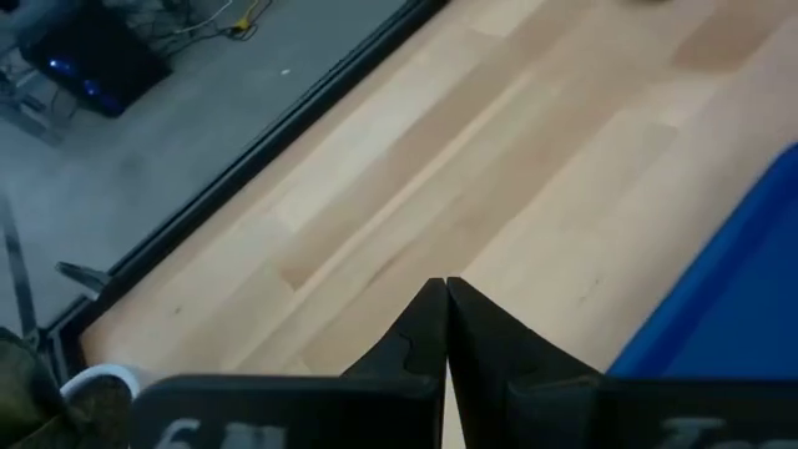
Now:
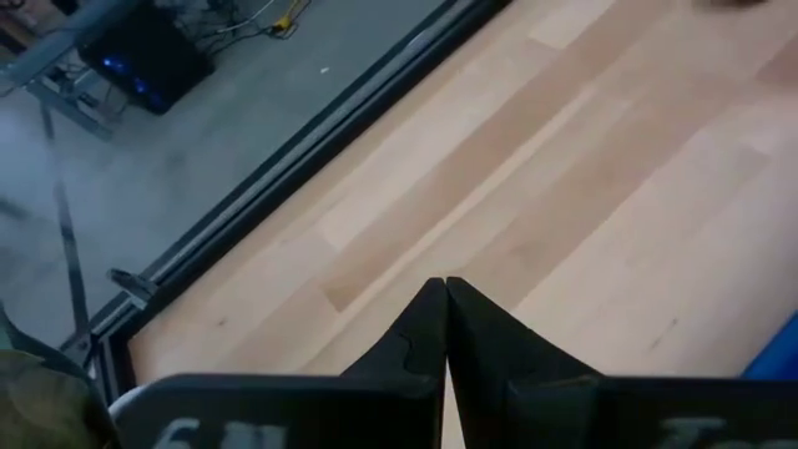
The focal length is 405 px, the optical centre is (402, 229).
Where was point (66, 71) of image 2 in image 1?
[7, 73]
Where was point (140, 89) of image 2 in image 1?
[90, 91]
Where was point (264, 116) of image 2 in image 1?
[225, 118]
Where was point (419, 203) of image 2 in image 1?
[370, 185]
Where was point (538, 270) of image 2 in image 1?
[479, 240]
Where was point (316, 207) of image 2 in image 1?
[271, 193]
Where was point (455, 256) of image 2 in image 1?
[405, 230]
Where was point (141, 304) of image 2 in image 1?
[93, 296]
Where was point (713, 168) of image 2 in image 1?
[632, 143]
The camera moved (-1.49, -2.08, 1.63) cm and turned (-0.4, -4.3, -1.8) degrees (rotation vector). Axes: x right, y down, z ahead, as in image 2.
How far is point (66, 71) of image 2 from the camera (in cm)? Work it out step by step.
In image 1: (7, 73)
Lens distortion: small
Corrected for the turn = (7, 73) rotated by (0.4, 4.3, 1.8) degrees = (66, 69)
Parallax in y = 69 - 71 = -2 px, too small to triangulate
Estimated depth ≈ 276.0 cm
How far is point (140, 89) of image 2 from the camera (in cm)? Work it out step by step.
In image 1: (90, 91)
Lens distortion: small
Corrected for the turn = (90, 91) rotated by (0.4, 4.3, 1.8) degrees = (139, 86)
Parallax in y = 86 - 89 = -3 px, too small to triangulate
Estimated depth ≈ 256.1 cm
